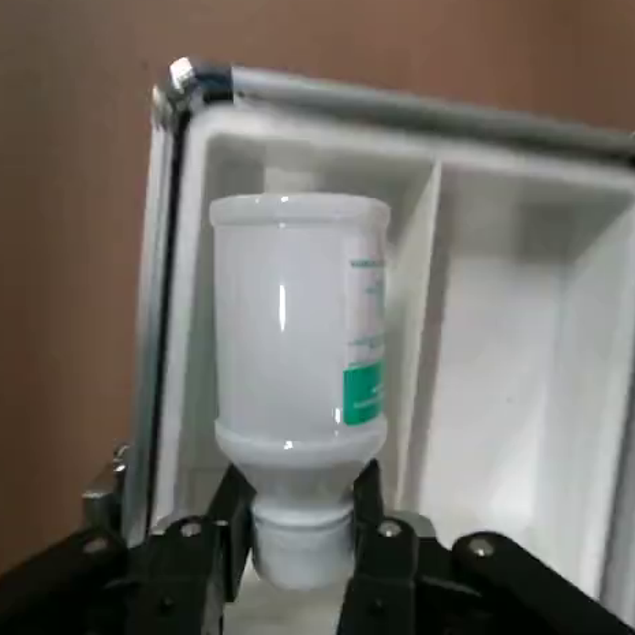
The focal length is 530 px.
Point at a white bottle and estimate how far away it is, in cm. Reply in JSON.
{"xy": [292, 307], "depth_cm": 12.3}
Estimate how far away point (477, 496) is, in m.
0.20
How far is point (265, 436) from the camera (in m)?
0.13
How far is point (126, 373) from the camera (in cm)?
25.5
